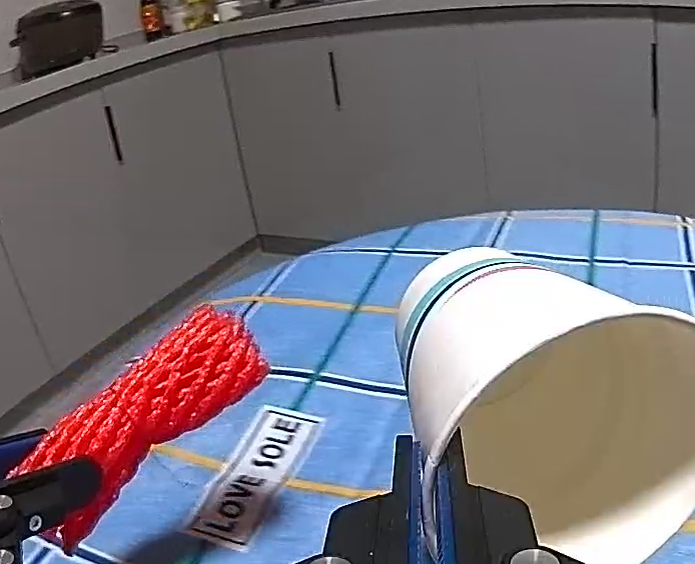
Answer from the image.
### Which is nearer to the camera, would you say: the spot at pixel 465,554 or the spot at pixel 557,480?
the spot at pixel 465,554

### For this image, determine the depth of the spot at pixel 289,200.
about 1.92 m

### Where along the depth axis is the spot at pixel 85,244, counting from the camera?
about 1.51 m

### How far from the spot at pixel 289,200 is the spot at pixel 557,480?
about 1.82 m

